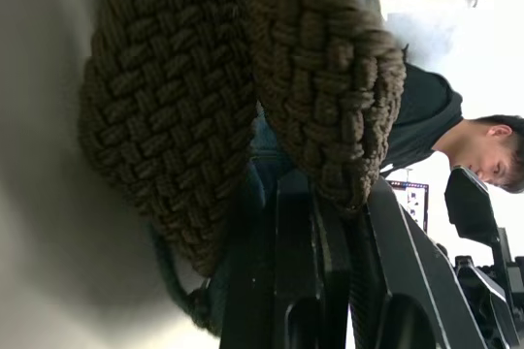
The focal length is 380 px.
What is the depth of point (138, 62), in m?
0.07
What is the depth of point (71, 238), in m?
0.07
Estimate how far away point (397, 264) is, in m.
0.06
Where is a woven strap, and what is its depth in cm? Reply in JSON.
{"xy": [330, 68], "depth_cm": 6.0}
